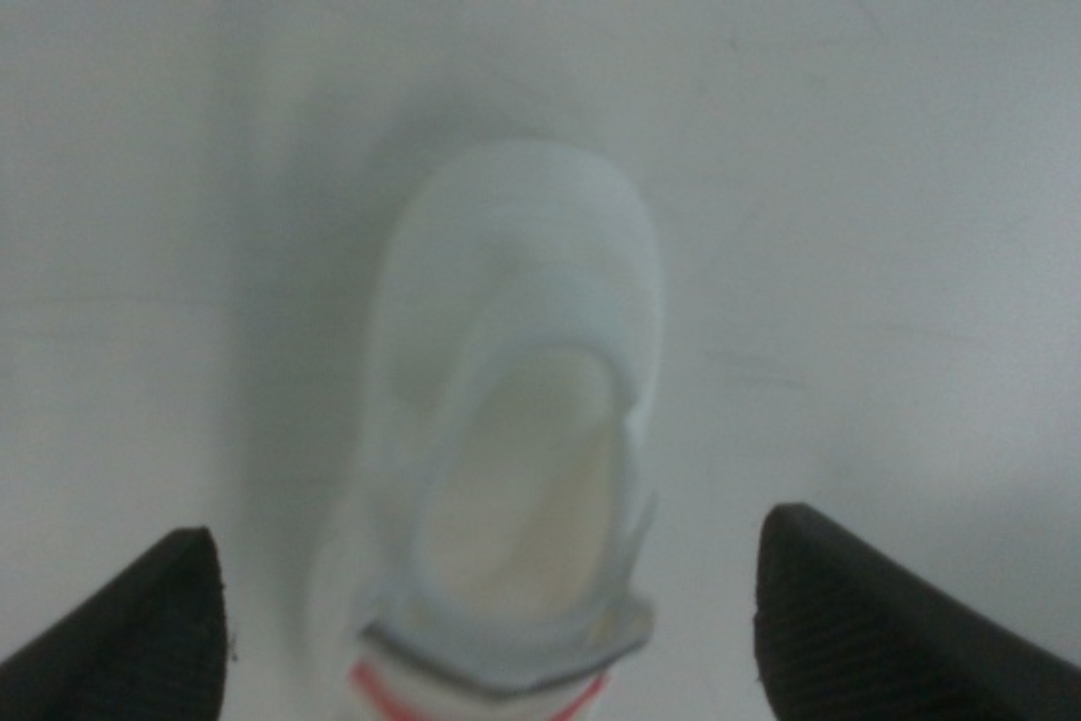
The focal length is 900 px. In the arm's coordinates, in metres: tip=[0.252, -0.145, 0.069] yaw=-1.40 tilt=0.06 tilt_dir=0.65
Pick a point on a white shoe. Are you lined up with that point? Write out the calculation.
White shoe: at (475, 609)
Going straight down, the gripper lands at: (503, 471)
Gap right in the picture ≈ -0.005 m
Gap up in the picture ≈ -0.019 m
Picture right, in the arm's axes = (cos(yaw), sin(yaw)) = (cos(-1.40), sin(-1.40)) = (0.170, -0.985)
Picture up, in the arm's axes = (-sin(yaw), cos(yaw)) = (0.985, 0.170)
Move = gap right × picture right + gap up × picture up = -0.005 × (0.170, -0.985) + (-0.019) × (0.985, 0.170) = (-0.020, 0.002) m
New position = tip + move = (0.252, -0.145) + (-0.020, 0.002) = (0.232, -0.143) m
Length of the move = √((-0.020)² + 0.002²) = 0.02010 m
Lined up (within 0.02 m)? 0.02010 ≥ 0.02, so no
